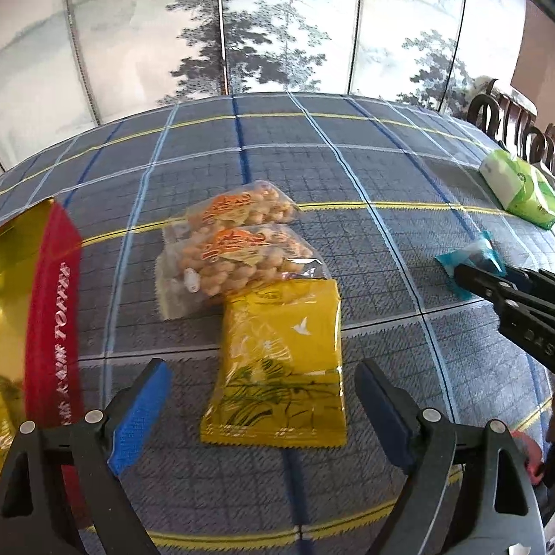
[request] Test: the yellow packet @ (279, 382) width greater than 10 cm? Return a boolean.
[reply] false
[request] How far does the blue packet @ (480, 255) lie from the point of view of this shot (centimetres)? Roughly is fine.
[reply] 15
